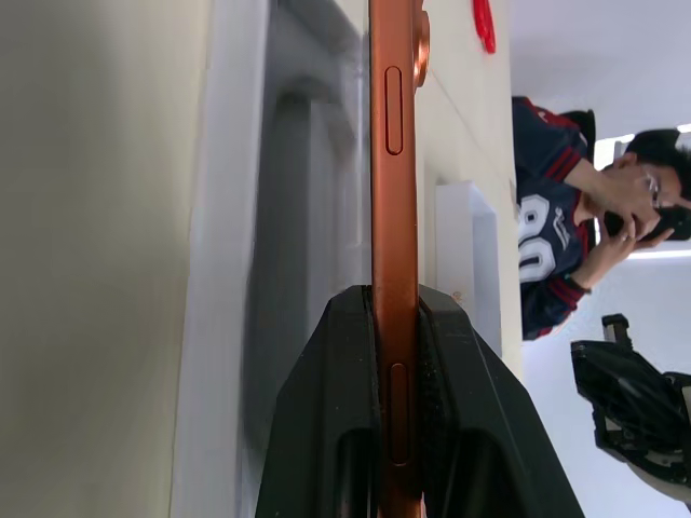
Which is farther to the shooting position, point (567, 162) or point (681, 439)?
point (567, 162)

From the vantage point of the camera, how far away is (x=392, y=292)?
0.078m

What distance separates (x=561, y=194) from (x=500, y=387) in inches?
39.05

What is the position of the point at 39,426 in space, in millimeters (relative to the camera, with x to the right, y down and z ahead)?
(-57, 31, 78)

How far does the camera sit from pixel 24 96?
3.10 inches

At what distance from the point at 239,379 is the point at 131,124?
0.071 meters

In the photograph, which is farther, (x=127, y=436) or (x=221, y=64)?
(x=221, y=64)

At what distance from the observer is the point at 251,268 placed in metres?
0.125

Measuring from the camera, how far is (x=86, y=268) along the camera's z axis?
0.286ft

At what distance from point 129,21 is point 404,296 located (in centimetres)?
9.1

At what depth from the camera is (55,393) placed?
8.1 cm

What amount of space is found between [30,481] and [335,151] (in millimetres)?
143

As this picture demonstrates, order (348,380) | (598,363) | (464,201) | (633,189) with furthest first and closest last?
1. (633,189)
2. (464,201)
3. (598,363)
4. (348,380)

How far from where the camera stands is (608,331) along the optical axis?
0.810 feet

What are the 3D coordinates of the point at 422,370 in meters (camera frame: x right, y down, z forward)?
(0.013, 0.019, 0.074)

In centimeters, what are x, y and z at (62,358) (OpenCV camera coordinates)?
(-5.5, 1.9, 8.2)

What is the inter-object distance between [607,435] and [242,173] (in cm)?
21.5

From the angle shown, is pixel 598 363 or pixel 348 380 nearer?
pixel 348 380

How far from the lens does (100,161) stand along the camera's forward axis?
9.1 centimetres

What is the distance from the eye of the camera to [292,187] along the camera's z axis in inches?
5.84

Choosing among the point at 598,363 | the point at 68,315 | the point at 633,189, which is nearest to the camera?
the point at 68,315

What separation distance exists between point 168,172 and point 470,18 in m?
0.455

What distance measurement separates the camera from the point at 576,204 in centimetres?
94.3
